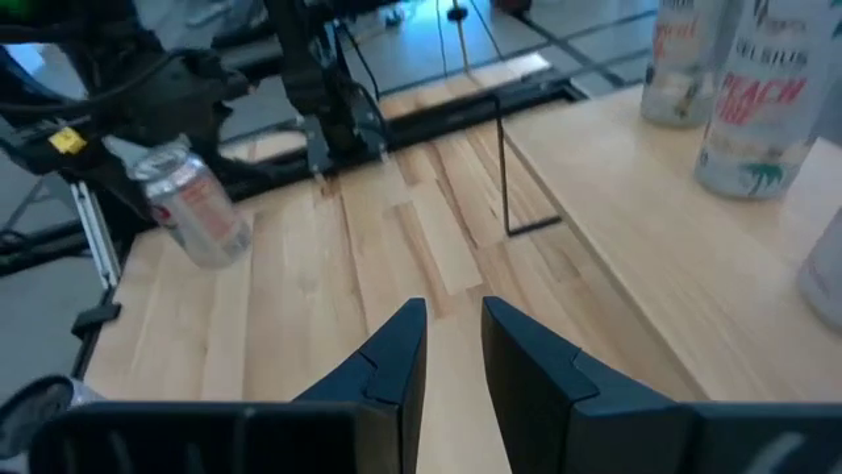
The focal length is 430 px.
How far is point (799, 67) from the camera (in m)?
0.22
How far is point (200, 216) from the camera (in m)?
0.40
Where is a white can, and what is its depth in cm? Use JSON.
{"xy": [776, 73], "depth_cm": 22.8}
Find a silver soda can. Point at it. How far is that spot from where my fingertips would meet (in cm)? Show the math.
Where the fingertips would meet: pixel (459, 312), depth ≈ 10.9 cm
Silver soda can: pixel (191, 204), depth ≈ 38.4 cm
Ahead = object depth − fingertip depth = 38.4 − 10.9 = 27.5 cm
Right of the fingertips ≈ -21.4 cm
Down from the fingertips ≈ -5.0 cm
Total distance = √(ahead² + right² + down²) = √(27.5² + (-21.4)² + (-5.0)²) = 35.2 cm
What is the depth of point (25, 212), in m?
2.60
